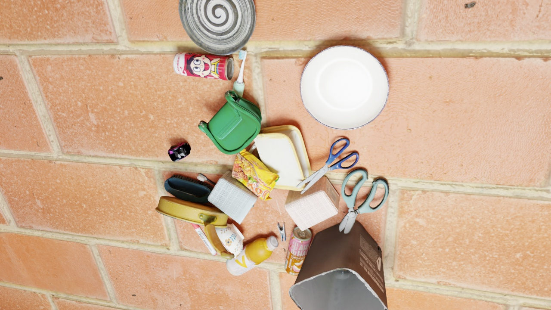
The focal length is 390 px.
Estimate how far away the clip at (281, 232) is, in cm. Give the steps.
Opposite edges: (283, 223), (284, 241)
True size across the view ≈ 5.3 cm
Apparent size = √((284 − 283)² + (241 − 223)²) = 18 px
Distance = focal length × true size ÷ apparent size = 390 × 5.3 ÷ 18 = 114.8 cm
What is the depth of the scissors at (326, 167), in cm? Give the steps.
Opposite edges: (301, 193), (358, 153)
True size across the view ≈ 16.7 cm
Apparent size = √((358 − 301)² + (193 − 153)²) = 70 px
Distance = focal length × true size ÷ apparent size = 390 × 16.7 ÷ 70 = 93.0 cm
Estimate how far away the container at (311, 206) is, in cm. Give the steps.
Opposite edges: (288, 214), (336, 191)
True size across the view ≈ 13.6 cm
Apparent size = √((336 − 288)² + (214 − 191)²) = 53 px
Distance = focal length × true size ÷ apparent size = 390 × 13.6 ÷ 53 = 100.1 cm
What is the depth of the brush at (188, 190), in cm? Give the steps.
Opposite edges: (164, 182), (208, 195)
True size across the view ≈ 12.9 cm
Apparent size = √((208 − 164)² + (195 − 182)²) = 46 px
Distance = focal length × true size ÷ apparent size = 390 × 12.9 ÷ 46 = 109.4 cm
